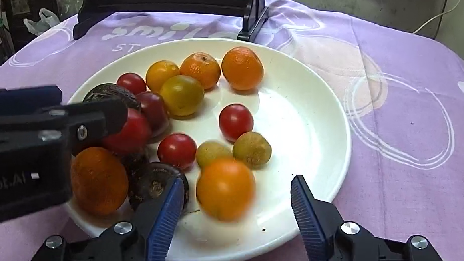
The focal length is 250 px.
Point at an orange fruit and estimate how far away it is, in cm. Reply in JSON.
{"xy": [226, 182], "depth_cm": 14.1}
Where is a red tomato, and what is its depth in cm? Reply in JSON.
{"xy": [235, 119], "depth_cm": 19.3}
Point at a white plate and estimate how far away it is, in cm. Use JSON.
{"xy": [300, 115], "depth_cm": 22.9}
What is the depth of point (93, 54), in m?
0.319
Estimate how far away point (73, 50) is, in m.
0.334
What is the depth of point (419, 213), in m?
0.152
